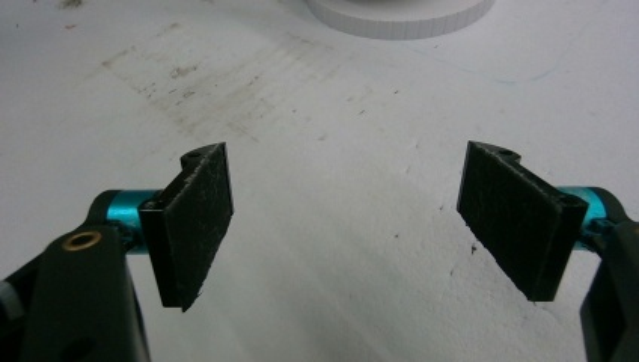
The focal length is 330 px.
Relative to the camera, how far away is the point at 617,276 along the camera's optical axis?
6.1cm

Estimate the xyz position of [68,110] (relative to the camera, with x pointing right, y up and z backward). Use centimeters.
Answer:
(-18.6, 5.2, -24.2)

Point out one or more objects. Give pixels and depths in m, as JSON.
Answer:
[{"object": "smudged white mat", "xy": [339, 151], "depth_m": 0.193}, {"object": "white stand", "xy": [400, 18], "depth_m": 0.247}]

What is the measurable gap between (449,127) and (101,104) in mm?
245

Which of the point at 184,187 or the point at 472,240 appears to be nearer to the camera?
the point at 184,187

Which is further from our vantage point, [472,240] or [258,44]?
[258,44]

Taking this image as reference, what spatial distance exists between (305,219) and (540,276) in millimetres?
111

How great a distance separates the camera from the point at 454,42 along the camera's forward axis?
0.244m

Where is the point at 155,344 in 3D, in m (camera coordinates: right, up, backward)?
(-0.070, -0.070, -0.140)

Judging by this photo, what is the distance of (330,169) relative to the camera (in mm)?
186

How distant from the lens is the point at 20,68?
0.929 ft

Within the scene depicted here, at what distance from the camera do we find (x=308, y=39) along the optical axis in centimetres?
26.4

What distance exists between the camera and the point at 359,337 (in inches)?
5.30

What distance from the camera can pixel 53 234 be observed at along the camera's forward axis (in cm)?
17.8

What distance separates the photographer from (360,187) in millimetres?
177

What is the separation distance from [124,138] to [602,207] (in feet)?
0.804

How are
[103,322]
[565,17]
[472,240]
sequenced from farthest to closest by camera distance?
[565,17]
[472,240]
[103,322]

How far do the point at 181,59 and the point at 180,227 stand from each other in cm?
23.3
